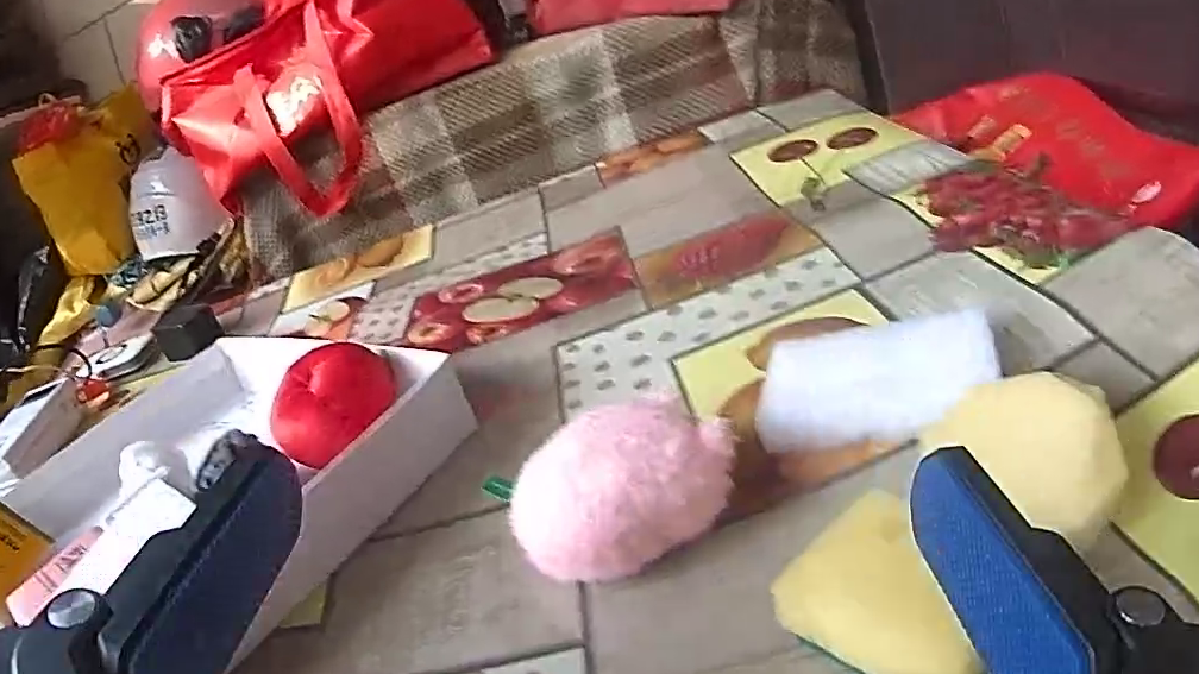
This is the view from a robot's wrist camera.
Q1. Which one's further back, the pink plush or the yellow sponge at column 861, row 594?
A1. the pink plush

Q2. How long is the pink plush at its longest point? [meters]
A2. 0.077 meters

Q3. what's the real distance the yellow sponge at column 861, row 594 to the pink plush at column 629, row 482
[meters]
A3. 0.083 meters

